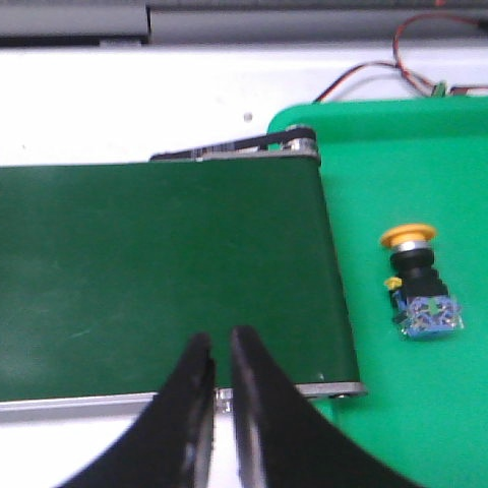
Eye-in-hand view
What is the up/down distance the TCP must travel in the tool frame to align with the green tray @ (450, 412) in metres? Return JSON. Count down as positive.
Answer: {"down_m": 0.151}
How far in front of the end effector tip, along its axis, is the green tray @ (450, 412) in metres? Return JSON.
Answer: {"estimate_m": 0.166}
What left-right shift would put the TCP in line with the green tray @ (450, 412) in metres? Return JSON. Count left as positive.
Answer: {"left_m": -0.146}
